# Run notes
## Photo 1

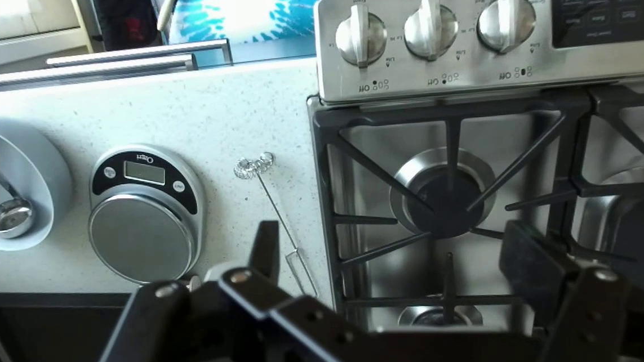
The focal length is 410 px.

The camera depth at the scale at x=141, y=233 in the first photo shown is 0.531 m.
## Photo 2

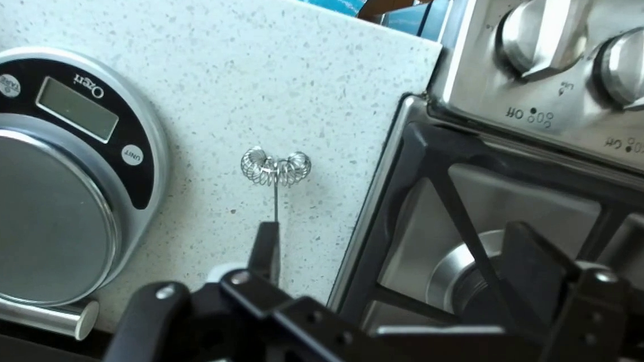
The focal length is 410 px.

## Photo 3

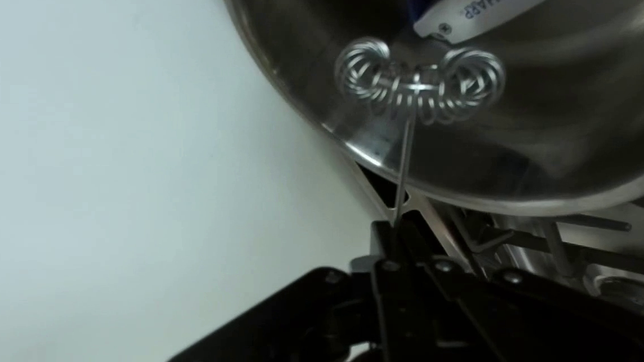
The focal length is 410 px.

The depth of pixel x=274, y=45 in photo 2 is 0.285 m.
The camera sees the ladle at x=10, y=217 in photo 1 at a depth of 0.537 m.
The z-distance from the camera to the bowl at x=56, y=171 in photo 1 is 0.505 m.
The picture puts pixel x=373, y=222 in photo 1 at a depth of 0.490 m.
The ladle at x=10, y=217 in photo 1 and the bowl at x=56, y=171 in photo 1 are 0.108 m apart.
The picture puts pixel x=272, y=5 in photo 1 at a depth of 0.957 m.
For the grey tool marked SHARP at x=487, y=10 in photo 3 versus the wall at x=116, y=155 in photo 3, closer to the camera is the grey tool marked SHARP.
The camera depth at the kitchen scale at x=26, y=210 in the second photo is 0.287 m.
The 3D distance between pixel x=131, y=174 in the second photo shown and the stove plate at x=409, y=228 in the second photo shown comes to 0.206 m.
